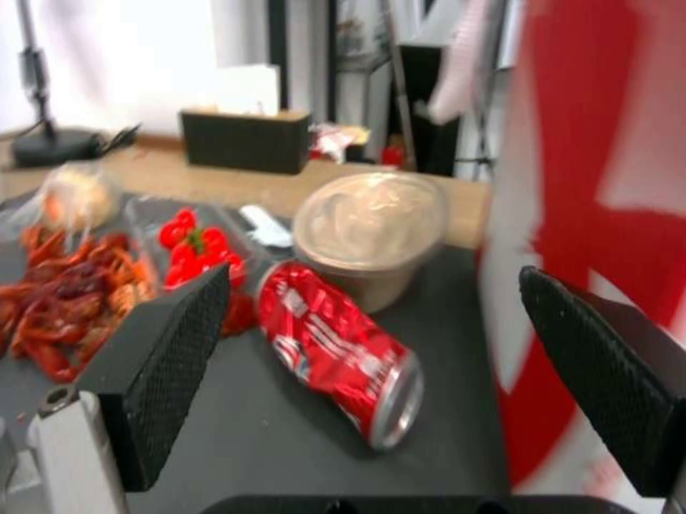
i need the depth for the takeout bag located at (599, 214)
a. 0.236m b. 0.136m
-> b.
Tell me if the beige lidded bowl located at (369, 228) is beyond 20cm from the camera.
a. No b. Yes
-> b.
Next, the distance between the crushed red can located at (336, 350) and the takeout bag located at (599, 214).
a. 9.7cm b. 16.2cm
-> b.
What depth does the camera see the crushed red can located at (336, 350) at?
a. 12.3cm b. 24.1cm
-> b.
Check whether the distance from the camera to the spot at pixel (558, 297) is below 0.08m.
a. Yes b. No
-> b.
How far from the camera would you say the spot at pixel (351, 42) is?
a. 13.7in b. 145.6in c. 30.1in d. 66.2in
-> d.
